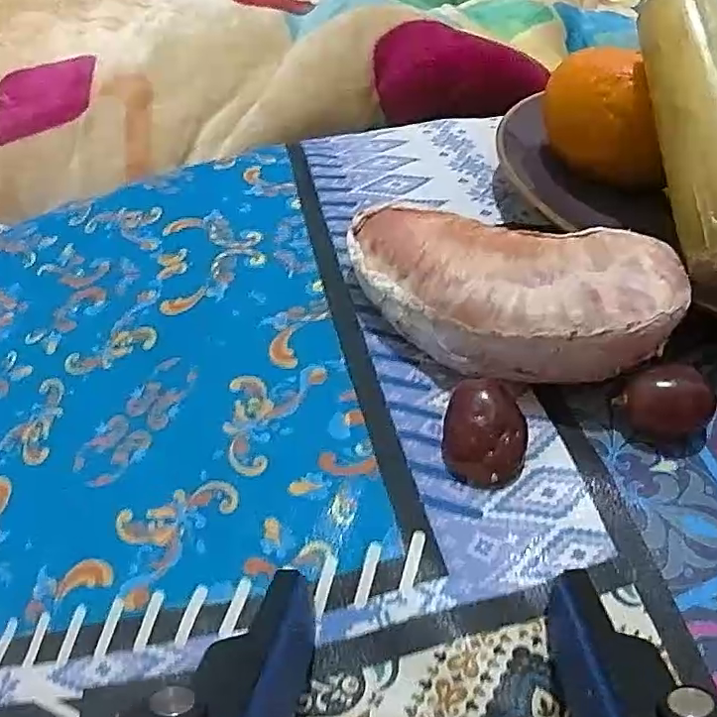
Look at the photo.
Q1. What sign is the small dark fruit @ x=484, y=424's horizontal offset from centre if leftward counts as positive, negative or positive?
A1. negative

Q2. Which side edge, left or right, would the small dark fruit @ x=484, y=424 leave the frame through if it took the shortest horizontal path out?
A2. right

